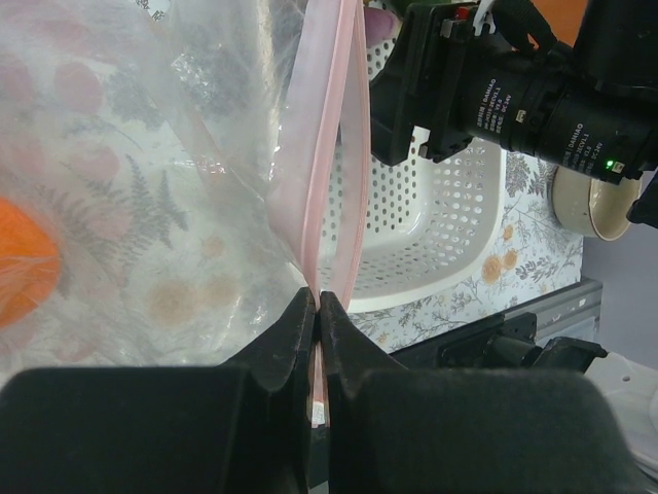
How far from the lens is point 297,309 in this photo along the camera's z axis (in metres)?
0.120

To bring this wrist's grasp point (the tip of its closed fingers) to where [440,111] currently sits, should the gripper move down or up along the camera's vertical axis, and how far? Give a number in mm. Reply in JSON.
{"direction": "up", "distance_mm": 108}

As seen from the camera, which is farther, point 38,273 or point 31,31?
point 31,31

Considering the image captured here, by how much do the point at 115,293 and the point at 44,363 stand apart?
0.068 m

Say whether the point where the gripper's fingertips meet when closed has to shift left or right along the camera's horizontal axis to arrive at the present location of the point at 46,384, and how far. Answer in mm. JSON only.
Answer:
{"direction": "left", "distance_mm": 21}

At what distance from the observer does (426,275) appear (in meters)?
0.370

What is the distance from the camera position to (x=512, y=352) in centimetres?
50.9

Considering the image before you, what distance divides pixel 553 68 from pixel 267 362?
237mm

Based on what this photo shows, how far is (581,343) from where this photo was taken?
1.477 ft

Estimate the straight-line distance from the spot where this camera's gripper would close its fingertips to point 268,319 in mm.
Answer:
236

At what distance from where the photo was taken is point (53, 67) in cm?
26.6

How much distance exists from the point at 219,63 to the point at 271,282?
7.45 inches

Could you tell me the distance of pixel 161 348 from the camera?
1.081 feet

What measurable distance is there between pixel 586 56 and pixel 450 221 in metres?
0.245

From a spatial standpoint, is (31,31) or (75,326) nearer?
(31,31)

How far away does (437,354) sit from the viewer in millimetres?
498

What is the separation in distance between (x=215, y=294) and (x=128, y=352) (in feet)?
0.265

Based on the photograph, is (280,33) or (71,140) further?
(280,33)

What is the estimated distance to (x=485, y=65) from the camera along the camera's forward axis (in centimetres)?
24.2

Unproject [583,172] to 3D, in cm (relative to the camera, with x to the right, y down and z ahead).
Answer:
(15.2, -4.5, 23.1)

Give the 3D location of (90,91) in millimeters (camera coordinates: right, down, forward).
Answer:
(-160, -111, 278)

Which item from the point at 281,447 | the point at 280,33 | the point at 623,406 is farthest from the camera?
the point at 623,406

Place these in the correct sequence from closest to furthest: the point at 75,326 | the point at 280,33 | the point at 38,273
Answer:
the point at 38,273
the point at 75,326
the point at 280,33

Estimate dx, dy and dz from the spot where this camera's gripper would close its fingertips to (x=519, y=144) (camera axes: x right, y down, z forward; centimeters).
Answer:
(12.3, -8.3, 9.6)

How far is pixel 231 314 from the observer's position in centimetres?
35.6

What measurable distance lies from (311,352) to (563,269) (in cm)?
66.3

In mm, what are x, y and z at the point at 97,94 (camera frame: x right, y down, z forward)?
(-157, -110, 281)
